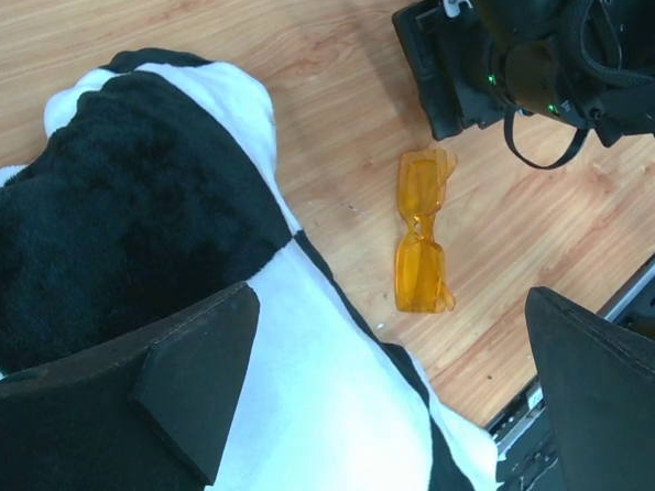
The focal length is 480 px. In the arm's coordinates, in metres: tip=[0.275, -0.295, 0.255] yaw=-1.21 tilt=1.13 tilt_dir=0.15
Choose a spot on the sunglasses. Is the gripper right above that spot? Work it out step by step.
Sunglasses: at (423, 232)
Spot straight below the gripper: (309, 304)
Gap right in the image ≈ 0.135 m
Gap up in the image ≈ 0.076 m
Image right, in the arm's axes = (cos(yaw), sin(yaw)) = (cos(-1.21), sin(-1.21)) = (0.353, -0.936)
Image up, in the arm's axes = (-sin(yaw), cos(yaw)) = (0.936, 0.353)
Move = gap right × image right + gap up × image up = 0.135 × (0.353, -0.936) + 0.076 × (0.936, 0.353) = (0.119, -0.100) m
Target = tip + move = (0.275, -0.295) + (0.119, -0.100) = (0.394, -0.395) m
Distance to move = √(0.119² + (-0.100)²) = 0.155 m
Lined up (within 0.02 m)? 0.155 ≥ 0.02, so no
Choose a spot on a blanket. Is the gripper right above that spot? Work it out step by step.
Blanket: at (113, 205)
Spot straight below the gripper: (309, 304)
Gap right in the image ≈ -0.089 m
Gap up in the image ≈ 0.037 m
Image right, in the arm's axes = (cos(yaw), sin(yaw)) = (cos(-1.21), sin(-1.21)) = (0.353, -0.936)
Image up, in the arm's axes = (-sin(yaw), cos(yaw)) = (0.936, 0.353)
Move = gap right × image right + gap up × image up = -0.089 × (0.353, -0.936) + 0.037 × (0.936, 0.353) = (0.003, 0.096) m
Target = tip + move = (0.275, -0.295) + (0.003, 0.096) = (0.278, -0.199) m
Distance to move = √(0.003² + 0.096²) = 0.096 m
Lined up (within 0.02 m)? 0.096 ≥ 0.02, so no
